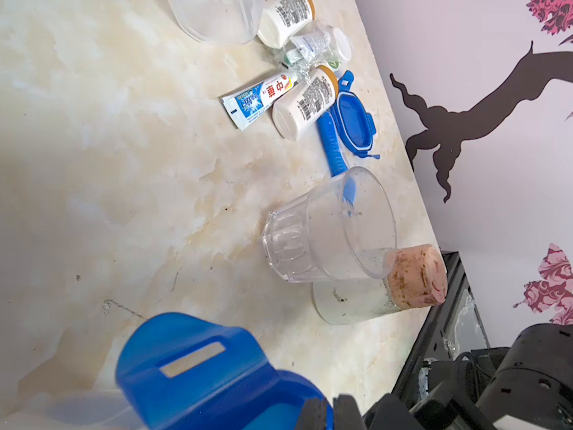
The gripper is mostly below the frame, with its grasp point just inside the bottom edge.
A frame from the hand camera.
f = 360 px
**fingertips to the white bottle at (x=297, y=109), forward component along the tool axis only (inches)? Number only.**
11.6

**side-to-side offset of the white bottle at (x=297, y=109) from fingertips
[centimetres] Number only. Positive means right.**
-2.7

